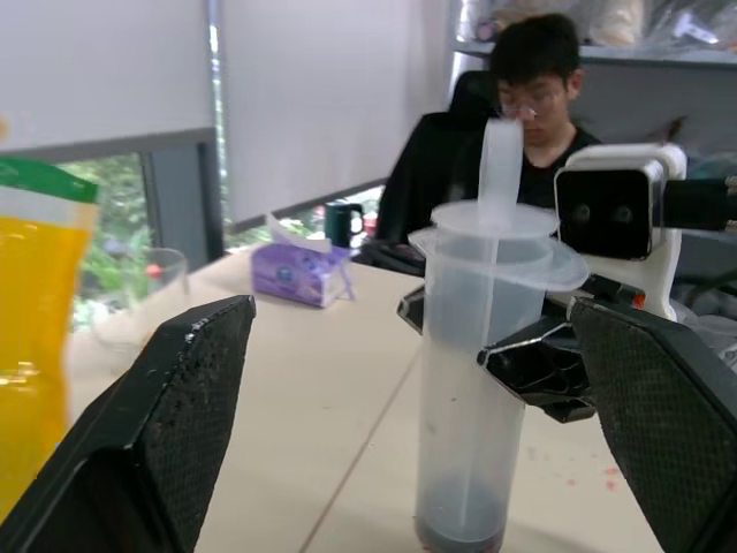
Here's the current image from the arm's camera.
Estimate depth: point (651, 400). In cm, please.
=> 7.1 cm
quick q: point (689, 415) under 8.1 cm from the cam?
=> Yes
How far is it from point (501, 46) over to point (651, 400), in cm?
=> 101.6 cm
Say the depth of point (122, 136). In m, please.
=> 0.801 m
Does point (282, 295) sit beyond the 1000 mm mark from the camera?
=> No
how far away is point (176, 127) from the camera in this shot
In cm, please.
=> 88.1 cm
